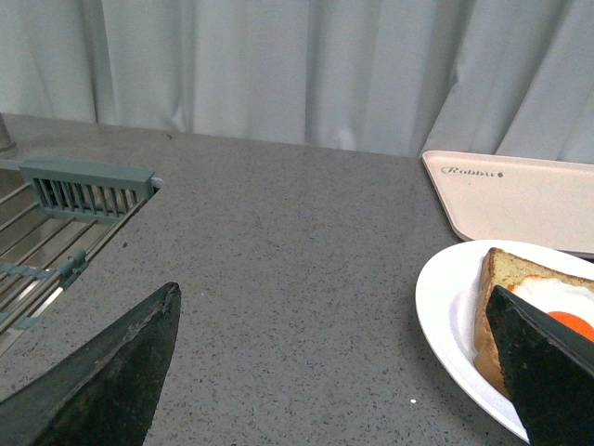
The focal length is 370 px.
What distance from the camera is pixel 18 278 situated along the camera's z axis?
1.328 feet

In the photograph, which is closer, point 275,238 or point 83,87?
point 275,238

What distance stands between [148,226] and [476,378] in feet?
1.21

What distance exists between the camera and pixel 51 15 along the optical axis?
600 millimetres

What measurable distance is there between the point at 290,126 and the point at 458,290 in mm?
422

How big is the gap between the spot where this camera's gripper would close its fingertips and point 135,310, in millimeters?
49

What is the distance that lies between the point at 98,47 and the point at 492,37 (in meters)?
0.64

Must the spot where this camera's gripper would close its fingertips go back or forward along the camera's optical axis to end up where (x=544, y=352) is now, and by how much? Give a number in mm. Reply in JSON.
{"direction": "back", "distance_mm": 24}

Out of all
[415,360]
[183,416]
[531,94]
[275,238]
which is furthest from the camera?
[531,94]

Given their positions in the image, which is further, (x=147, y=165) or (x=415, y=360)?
(x=147, y=165)

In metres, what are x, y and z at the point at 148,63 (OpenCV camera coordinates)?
(-0.253, -0.281, 0.627)

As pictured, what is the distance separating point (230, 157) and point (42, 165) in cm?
27.6

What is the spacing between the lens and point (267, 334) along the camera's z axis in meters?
0.31

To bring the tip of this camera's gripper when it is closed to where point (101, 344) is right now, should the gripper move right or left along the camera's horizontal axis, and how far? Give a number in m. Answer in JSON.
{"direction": "left", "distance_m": 0.047}

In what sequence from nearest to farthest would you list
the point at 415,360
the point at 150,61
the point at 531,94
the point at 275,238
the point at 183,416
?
the point at 183,416
the point at 415,360
the point at 275,238
the point at 531,94
the point at 150,61

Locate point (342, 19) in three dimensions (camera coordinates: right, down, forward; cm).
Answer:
(6.7, -31.4, 55.2)

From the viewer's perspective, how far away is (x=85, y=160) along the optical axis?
0.59 m

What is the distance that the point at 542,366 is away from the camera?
7.8 cm

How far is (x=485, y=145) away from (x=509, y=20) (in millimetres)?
197

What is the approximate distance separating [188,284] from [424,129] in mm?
482

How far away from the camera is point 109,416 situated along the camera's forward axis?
69 millimetres

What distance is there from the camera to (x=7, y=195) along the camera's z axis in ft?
1.79

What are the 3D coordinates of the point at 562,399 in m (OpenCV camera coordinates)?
(0.053, 0.034, 0.073)

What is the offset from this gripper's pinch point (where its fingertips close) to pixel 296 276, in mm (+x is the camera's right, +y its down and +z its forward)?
(-9, 27, 275)

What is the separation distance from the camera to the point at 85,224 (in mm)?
539

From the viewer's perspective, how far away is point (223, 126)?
67.2 centimetres

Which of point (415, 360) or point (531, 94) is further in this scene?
point (531, 94)
